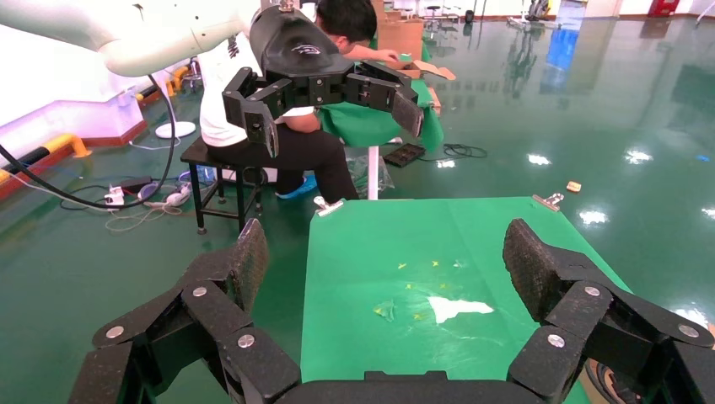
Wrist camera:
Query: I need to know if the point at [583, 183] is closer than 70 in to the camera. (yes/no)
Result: no
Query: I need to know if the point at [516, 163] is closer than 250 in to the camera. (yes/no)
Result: yes
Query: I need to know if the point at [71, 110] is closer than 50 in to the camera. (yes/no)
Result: no
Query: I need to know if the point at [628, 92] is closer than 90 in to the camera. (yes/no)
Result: no
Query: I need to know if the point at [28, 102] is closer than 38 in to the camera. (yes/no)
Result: no
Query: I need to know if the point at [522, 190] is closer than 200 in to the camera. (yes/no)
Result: yes
